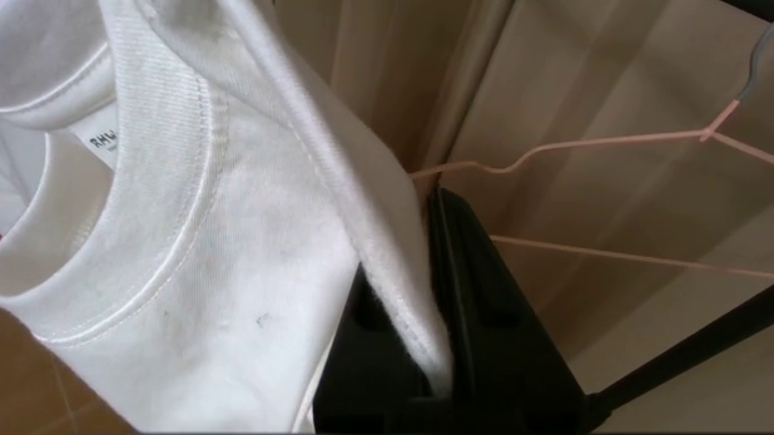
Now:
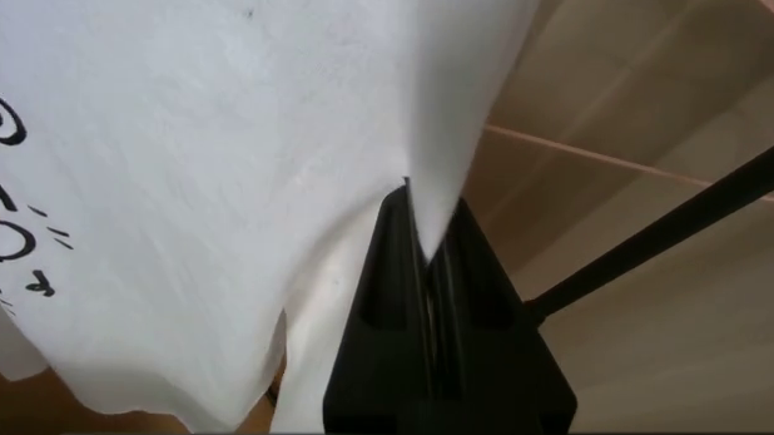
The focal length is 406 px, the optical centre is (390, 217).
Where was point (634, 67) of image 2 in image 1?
[666, 172]
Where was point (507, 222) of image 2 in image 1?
[565, 306]
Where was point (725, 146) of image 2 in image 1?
[766, 242]
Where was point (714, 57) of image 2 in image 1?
[739, 165]
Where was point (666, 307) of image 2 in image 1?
[739, 393]
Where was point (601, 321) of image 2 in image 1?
[673, 405]
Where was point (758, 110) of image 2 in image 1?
out of view
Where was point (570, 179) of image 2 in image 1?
[621, 268]
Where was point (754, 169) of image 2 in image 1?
[768, 302]
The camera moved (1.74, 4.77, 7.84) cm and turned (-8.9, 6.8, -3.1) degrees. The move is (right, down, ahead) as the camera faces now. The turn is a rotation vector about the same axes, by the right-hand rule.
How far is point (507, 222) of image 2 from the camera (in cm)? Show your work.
In image 1: (565, 306)
Lens distortion: small
Without the rotation = (565, 306) rotated by (8.9, -6.8, 3.1) degrees = (504, 247)
Shift in y = 247 − 222 = 25 px
Pixels from centre = 247 − 217 = 30 px
Depth = (focal length × move down − pixels from centre × move ahead) ÷ shift = (406 × 4.77 − 30 × 7.84) ÷ 25 = (1936.62 − 235.2) ÷ 25 = 1701.42 ÷ 25 = 68.1 cm
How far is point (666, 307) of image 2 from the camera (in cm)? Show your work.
In image 1: (739, 393)
Lens distortion: too large to triangulate
Depth by eye ≈ 51.9 cm
